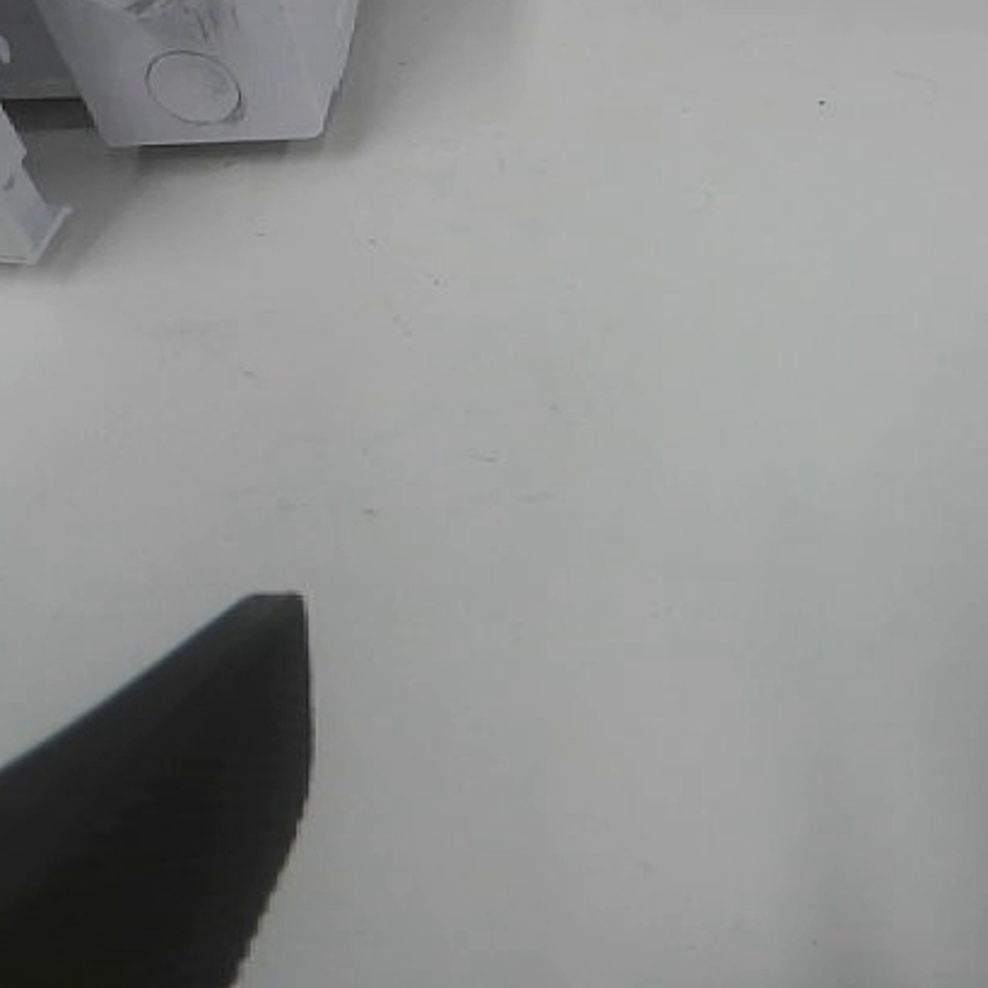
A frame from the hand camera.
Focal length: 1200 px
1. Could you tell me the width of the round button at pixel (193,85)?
36 millimeters
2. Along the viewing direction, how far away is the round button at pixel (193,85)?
489 millimeters
